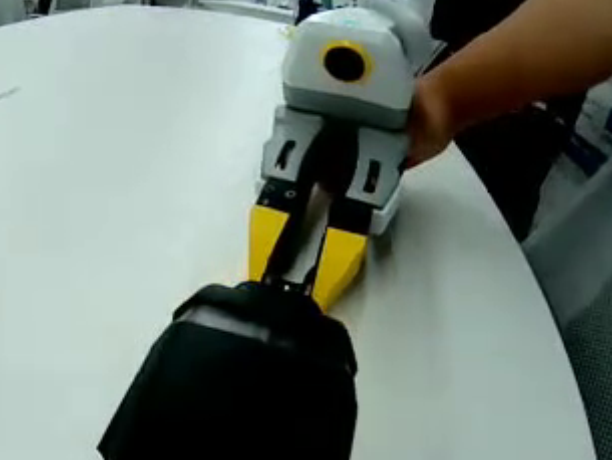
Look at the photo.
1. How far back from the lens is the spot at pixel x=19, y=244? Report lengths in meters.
That's 0.194 m.
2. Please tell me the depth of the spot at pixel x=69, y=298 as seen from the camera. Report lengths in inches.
6.8 in, roughly.
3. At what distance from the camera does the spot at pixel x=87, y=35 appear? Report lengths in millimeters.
Looks like 780 mm.
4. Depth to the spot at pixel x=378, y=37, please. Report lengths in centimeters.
Maybe 21.8 cm.
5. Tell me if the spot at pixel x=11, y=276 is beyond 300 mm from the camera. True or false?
False.
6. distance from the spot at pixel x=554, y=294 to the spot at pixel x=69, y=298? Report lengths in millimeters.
Around 379 mm, point to point.
